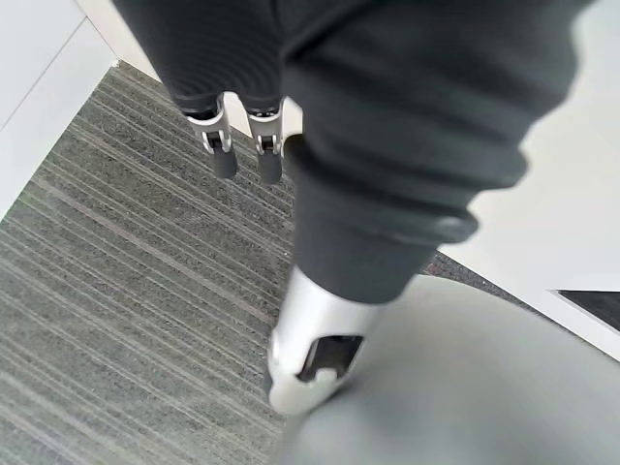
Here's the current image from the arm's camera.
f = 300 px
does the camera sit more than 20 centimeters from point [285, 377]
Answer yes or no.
No.
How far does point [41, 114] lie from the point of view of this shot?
Around 48.7 centimeters.
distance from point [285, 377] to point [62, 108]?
I'd say 66.7 centimeters.
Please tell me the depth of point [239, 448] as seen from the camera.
About 50.9 centimeters from the camera.
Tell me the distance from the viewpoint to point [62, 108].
Roughly 51.4 centimeters from the viewpoint.
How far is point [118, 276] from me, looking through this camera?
Somewhere near 51.8 centimeters.
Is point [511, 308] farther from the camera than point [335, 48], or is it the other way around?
Point [511, 308], by depth.
